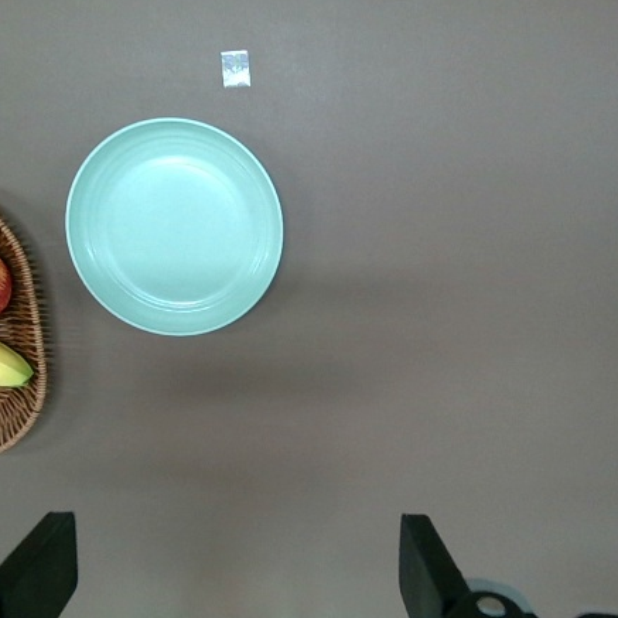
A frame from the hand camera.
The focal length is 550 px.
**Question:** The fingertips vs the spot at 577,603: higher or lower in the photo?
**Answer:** In the photo, the fingertips appear higher than the spot at 577,603.

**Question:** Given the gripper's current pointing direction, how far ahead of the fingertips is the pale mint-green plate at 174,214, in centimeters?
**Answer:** Looks like 36.5 cm.

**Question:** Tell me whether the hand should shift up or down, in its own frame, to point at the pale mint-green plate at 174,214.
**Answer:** You'd move up.

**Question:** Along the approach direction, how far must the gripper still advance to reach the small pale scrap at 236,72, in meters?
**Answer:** Roughly 0.347 m ahead of the tips.

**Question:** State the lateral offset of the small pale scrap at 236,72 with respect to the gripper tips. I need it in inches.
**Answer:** Close to 0.9 in left.

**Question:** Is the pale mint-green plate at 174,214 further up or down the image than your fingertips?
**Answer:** In the image, the pale mint-green plate at 174,214 appears further up.

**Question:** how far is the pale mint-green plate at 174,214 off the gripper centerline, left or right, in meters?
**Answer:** Approximately 0.084 m left.

